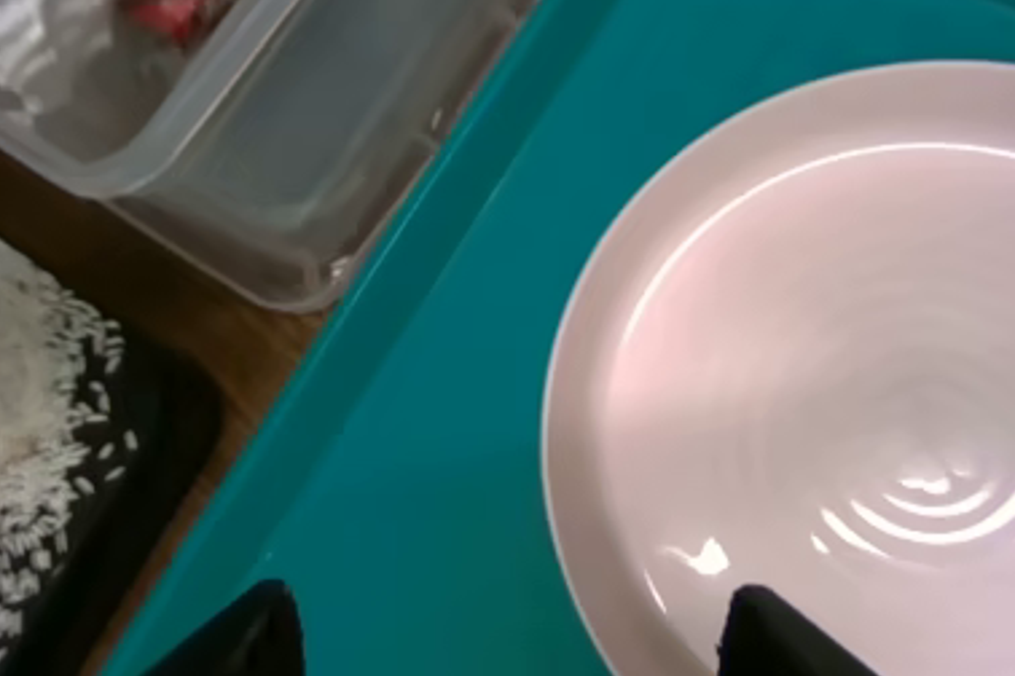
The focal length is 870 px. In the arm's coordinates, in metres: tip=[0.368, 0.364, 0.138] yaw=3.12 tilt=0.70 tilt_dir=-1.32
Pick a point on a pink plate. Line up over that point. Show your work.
Pink plate: pixel (946, 398)
Going straight down, the gripper lands at: (628, 574)
Gap right in the picture ≈ 0.080 m
Gap up in the picture ≈ 0.044 m
Picture right, in the arm's axes = (cos(yaw), sin(yaw)) = (cos(3.12), sin(3.12)) = (-1.000, 0.022)
Picture up, in the arm's axes = (-sin(yaw), cos(yaw)) = (-0.022, -1.000)
Move = gap right × picture right + gap up × picture up = 0.080 × (-1.000, 0.022) + 0.044 × (-0.022, -1.000) = (-0.081, -0.042) m
Target = tip + move = (0.368, 0.364) + (-0.081, -0.042) = (0.287, 0.322) m
Length of the move = √((-0.081)² + (-0.042)²) = 0.091 m
Lined up before moving (within 0.02 m)? 0.091 ≥ 0.02, so no
